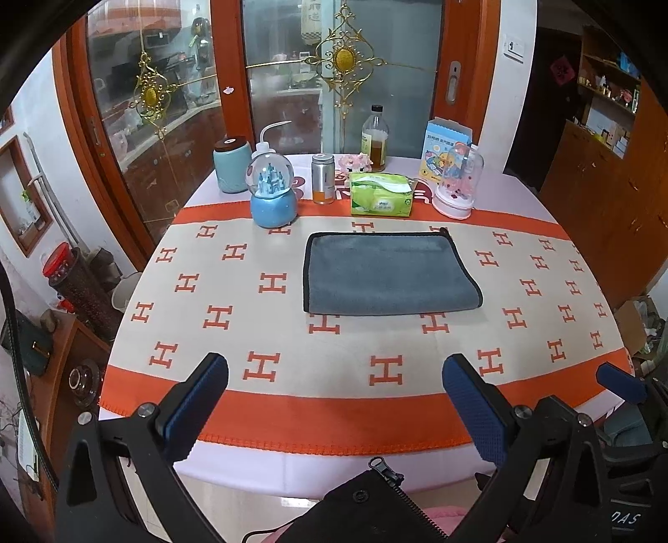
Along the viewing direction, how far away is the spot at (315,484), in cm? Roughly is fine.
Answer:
25 cm
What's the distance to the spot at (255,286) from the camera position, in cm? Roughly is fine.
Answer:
44 cm
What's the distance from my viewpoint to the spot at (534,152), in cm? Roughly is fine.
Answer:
185 cm
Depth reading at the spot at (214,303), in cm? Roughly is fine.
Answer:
41 cm
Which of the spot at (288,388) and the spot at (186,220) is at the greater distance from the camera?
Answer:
The spot at (186,220)
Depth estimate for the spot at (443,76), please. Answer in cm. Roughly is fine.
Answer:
57 cm
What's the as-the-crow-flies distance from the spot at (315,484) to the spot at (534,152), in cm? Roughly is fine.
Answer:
318 cm
